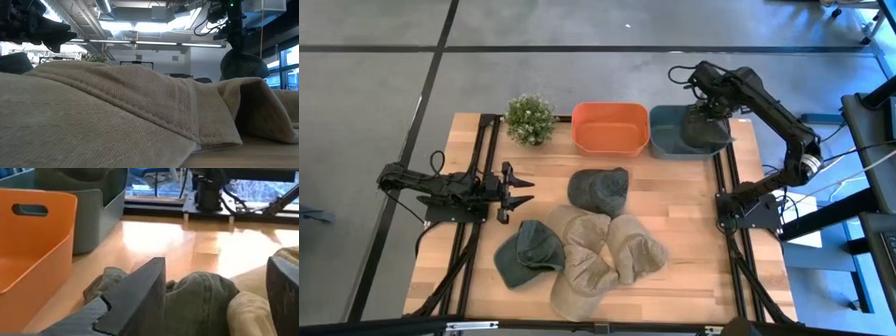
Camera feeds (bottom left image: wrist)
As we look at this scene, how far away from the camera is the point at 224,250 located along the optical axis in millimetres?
597

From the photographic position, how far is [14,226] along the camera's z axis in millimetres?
537

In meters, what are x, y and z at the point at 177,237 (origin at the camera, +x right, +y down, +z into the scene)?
(0.059, -0.030, 0.656)

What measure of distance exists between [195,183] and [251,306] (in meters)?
0.51

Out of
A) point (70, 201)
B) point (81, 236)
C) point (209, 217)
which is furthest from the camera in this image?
point (209, 217)

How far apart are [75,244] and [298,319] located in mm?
515

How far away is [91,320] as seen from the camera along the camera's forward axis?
2.66 inches

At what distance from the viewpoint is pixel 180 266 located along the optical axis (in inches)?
21.39

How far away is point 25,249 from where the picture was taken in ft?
1.80

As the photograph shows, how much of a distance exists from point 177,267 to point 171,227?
0.18 metres

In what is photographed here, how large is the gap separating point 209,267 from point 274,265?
445 millimetres

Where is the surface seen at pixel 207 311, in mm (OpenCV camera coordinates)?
(62, 63, 342)

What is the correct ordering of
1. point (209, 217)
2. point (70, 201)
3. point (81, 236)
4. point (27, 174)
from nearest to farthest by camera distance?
1. point (70, 201)
2. point (81, 236)
3. point (27, 174)
4. point (209, 217)

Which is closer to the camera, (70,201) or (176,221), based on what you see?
(70,201)

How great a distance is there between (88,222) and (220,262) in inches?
9.26

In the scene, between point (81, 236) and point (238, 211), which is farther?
point (238, 211)

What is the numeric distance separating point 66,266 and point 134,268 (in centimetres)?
12.1

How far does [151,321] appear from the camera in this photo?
0.09 metres

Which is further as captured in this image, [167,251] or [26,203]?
[167,251]

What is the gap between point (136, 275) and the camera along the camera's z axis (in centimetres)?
9.2

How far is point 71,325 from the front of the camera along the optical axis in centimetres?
6.6

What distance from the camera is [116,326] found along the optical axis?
0.212 feet

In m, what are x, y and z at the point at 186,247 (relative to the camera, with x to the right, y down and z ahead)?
(0.072, -0.009, 0.609)
